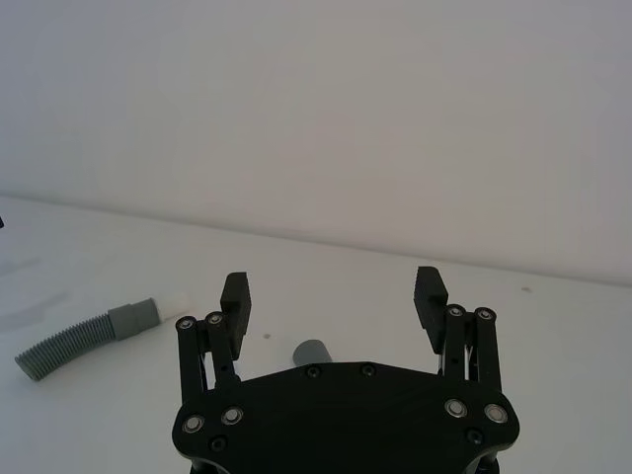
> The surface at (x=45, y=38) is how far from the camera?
About 45.0 cm.
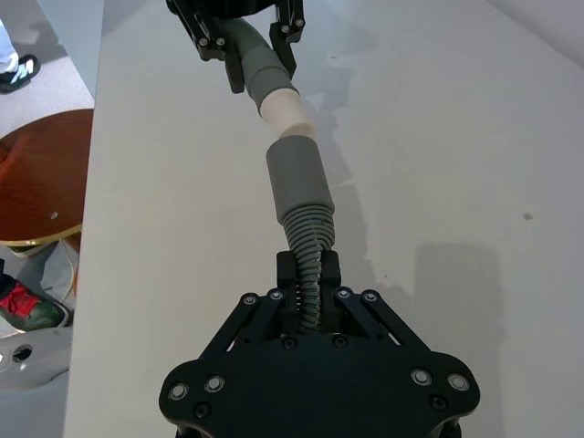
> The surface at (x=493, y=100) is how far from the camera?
About 30.4 cm.
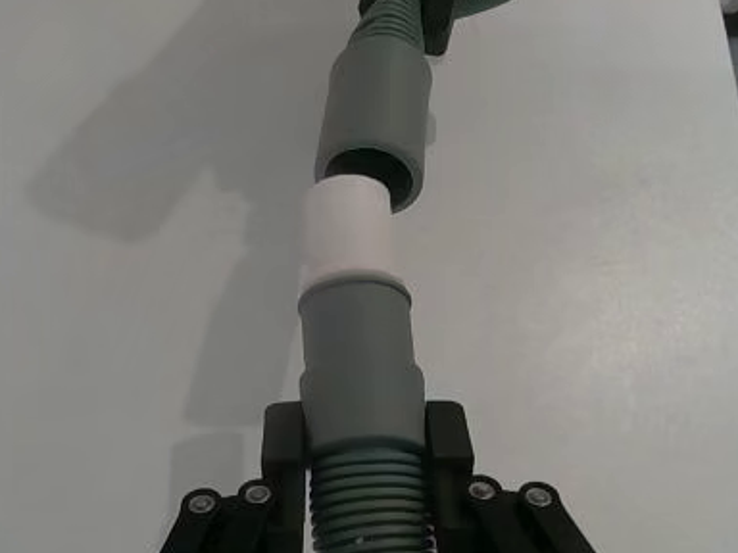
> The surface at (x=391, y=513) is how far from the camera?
About 14.3 cm.
